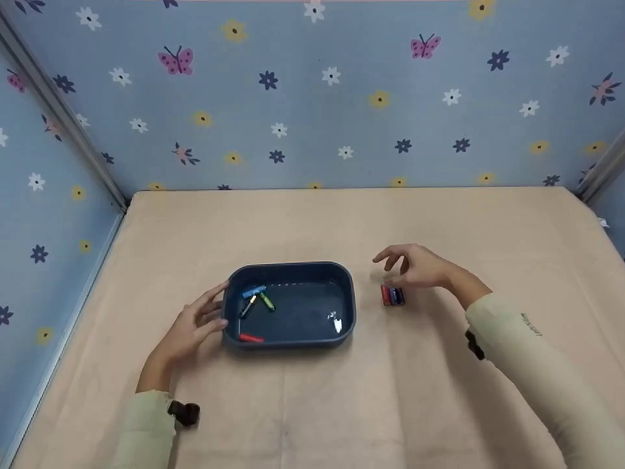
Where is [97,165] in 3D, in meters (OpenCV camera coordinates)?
(-0.510, -0.164, 0.814)

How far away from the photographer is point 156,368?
53.9 cm

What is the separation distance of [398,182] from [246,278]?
17.68 inches

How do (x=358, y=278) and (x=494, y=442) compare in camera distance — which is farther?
(x=358, y=278)

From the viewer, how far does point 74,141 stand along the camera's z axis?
0.756m

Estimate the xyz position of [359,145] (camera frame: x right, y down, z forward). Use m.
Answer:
(0.109, -0.206, 0.799)

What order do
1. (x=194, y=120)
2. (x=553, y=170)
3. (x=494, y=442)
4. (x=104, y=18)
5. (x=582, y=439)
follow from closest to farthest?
(x=582, y=439)
(x=494, y=442)
(x=104, y=18)
(x=194, y=120)
(x=553, y=170)

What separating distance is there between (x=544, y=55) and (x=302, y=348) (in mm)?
702

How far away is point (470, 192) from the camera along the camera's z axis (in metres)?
0.877

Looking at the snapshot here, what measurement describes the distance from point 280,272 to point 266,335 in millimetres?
135

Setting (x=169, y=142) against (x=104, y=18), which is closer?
(x=104, y=18)

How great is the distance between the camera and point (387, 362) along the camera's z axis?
0.617 meters

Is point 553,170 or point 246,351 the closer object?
point 246,351

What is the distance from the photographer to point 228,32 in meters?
0.622

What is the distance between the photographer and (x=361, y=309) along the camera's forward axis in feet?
2.236

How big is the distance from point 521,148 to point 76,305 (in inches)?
42.23

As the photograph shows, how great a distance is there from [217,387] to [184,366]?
7.8 centimetres

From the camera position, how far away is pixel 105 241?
34.38 inches

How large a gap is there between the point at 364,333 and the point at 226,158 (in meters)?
0.514

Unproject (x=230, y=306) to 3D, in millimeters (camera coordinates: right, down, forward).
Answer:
(-165, 147, 691)

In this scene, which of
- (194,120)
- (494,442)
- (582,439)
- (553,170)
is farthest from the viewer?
(553,170)

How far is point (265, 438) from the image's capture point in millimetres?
554

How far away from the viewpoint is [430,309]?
26.62 inches
